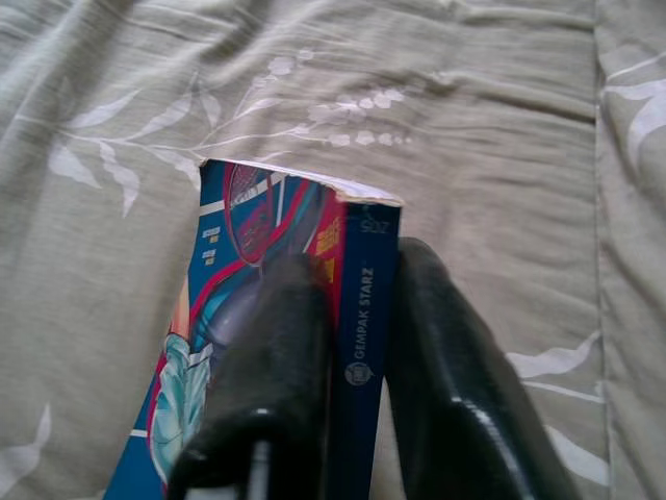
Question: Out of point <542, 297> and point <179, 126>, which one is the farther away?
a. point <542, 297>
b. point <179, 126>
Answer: b.

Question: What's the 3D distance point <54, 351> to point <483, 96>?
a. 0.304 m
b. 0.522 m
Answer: a.

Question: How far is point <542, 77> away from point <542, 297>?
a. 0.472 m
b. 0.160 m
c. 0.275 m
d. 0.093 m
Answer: b.

